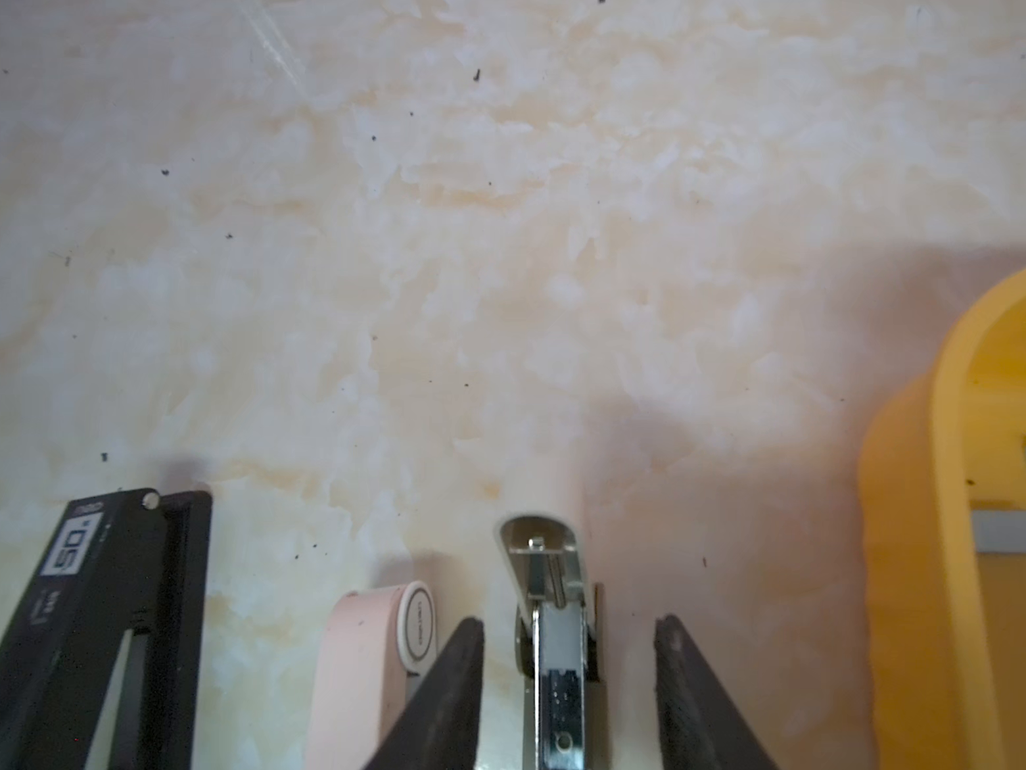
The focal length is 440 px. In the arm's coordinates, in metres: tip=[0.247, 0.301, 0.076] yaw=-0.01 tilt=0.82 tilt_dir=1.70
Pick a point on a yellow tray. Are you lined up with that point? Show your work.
Yellow tray: pixel (1013, 694)
Where the gripper would land if lowered vertically: (582, 618)
Offset right in the image ≈ 0.127 m
Offset up in the image ≈ -0.021 m
Image right, in the arm's axes = (cos(yaw), sin(yaw)) = (cos(-0.01), sin(-0.01)) = (1.000, -0.010)
Image up, in the arm's axes = (-sin(yaw), cos(yaw)) = (0.010, 1.000)
Move = offset right × image right + offset up × image up = 0.127 × (1.000, -0.010) + (-0.021) × (0.010, 1.000) = (0.127, -0.022) m
Goal = tip + move = (0.247, 0.301) + (0.127, -0.022) = (0.374, 0.279) m
Distance to move = √(0.127² + (-0.022)²) = 0.129 m
Lined up (within 0.02 m)? 0.129 ≥ 0.02, so no
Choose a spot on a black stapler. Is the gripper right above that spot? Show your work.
Black stapler: pixel (119, 577)
Where the gripper would land if lowered vertically: (582, 618)
Offset right in the image ≈ -0.160 m
Offset up in the image ≈ 0.011 m
Image right, in the arm's axes = (cos(yaw), sin(yaw)) = (cos(-0.01), sin(-0.01)) = (1.000, -0.010)
Image up, in the arm's axes = (-sin(yaw), cos(yaw)) = (0.010, 1.000)
Move = offset right × image right + offset up × image up = -0.160 × (1.000, -0.010) + 0.011 × (0.010, 1.000) = (-0.160, 0.013) m
Goal = tip + move = (0.247, 0.301) + (-0.160, 0.013) = (0.087, 0.314) m
Distance to move = √((-0.160)² + 0.013²) = 0.161 m
Lined up (within 0.02 m)? 0.161 ≥ 0.02, so no
